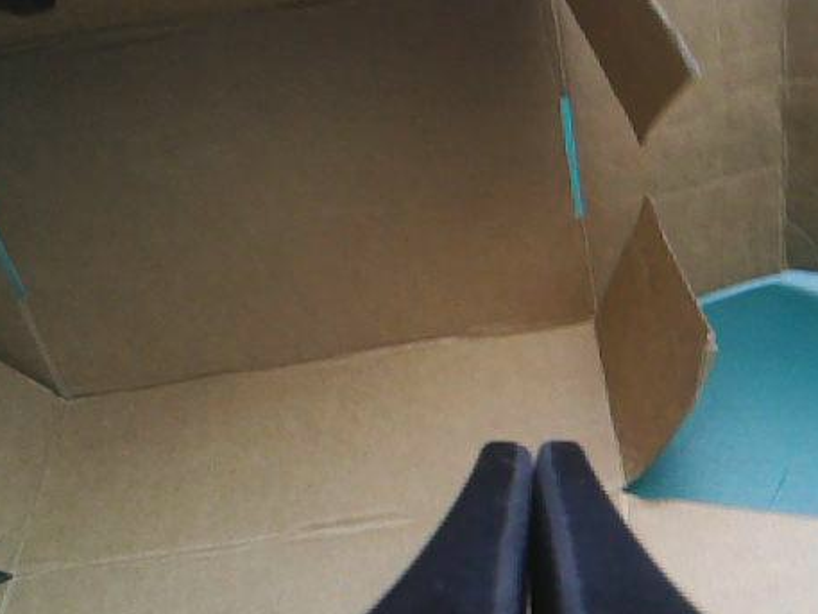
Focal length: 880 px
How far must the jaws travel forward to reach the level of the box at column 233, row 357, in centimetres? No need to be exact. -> roughly 30 centimetres
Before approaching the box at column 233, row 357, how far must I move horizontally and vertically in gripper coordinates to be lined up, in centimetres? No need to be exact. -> left 15 centimetres, down 13 centimetres
